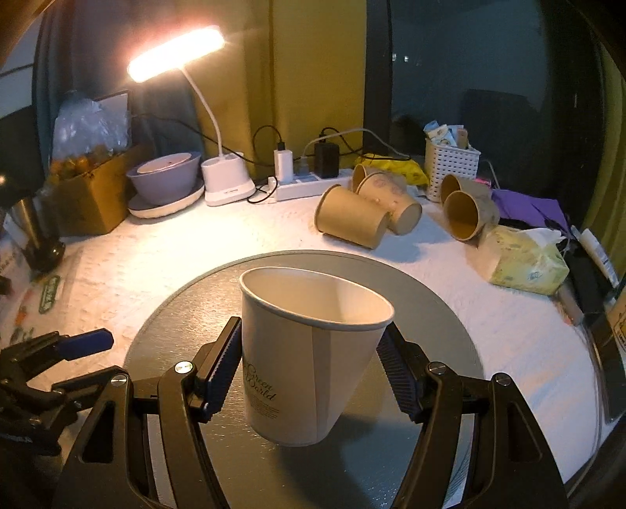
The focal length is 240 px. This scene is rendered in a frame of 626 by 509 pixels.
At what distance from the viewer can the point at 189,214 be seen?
401mm

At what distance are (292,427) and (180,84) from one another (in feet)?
1.83

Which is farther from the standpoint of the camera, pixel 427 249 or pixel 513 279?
pixel 427 249

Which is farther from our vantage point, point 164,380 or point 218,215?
point 218,215

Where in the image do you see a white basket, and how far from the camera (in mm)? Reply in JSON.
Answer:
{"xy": [450, 165], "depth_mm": 371}

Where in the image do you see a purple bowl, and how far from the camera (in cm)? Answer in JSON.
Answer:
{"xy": [164, 180], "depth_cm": 36.6}

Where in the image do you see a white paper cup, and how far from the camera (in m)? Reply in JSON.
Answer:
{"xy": [309, 352], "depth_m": 0.078}

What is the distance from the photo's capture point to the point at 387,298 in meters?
0.23

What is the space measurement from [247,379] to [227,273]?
7.37 inches

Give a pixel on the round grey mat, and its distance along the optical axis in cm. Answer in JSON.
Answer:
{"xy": [442, 313], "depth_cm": 20.4}

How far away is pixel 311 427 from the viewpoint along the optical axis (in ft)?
0.30

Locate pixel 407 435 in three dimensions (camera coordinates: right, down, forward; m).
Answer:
(0.065, 0.121, 0.119)

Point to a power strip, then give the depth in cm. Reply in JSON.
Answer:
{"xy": [305, 186], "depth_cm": 43.6}

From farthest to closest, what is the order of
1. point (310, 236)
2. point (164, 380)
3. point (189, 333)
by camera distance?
point (310, 236)
point (189, 333)
point (164, 380)

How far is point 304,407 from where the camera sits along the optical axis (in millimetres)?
87

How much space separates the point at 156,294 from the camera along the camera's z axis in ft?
0.78

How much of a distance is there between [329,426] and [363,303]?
6.7 centimetres

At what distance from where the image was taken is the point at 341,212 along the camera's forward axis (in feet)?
0.94

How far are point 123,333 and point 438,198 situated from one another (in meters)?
0.54

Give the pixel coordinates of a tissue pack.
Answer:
(524, 259)

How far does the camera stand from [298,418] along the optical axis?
8.9cm

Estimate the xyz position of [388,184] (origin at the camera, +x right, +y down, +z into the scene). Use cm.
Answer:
(11.2, -10.3, 32.5)

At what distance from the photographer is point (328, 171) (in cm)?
44.5
